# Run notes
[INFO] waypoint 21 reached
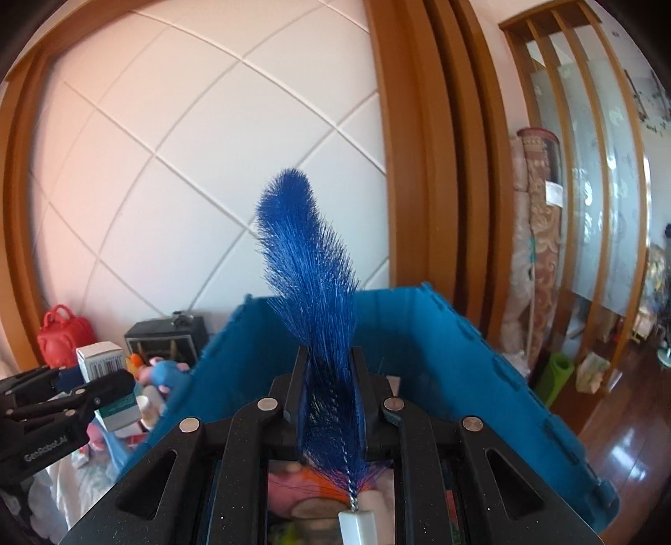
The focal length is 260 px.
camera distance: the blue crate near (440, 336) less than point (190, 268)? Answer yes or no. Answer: yes
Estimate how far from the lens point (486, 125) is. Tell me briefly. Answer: About 25.1 inches from the camera.
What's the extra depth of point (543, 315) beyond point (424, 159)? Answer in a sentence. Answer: Point (543, 315) is farther by 6.7 inches.
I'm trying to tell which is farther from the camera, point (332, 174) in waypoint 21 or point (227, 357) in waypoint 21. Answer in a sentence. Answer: Point (332, 174) in waypoint 21, it's more distant.
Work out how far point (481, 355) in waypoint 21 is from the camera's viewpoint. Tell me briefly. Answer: 11.3 inches, roughly.
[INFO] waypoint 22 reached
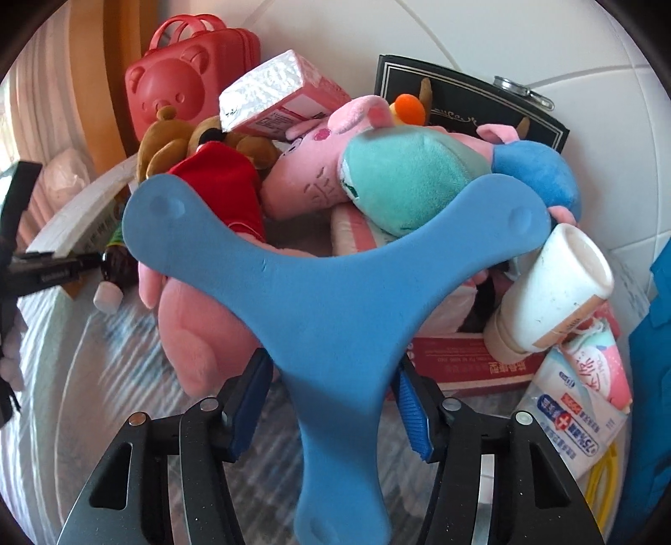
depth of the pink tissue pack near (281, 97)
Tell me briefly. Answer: Somewhere near 6.0 inches.
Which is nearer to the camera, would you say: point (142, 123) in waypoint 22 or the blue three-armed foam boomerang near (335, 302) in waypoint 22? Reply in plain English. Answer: Going with the blue three-armed foam boomerang near (335, 302) in waypoint 22.
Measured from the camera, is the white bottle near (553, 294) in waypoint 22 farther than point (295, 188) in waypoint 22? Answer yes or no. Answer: no
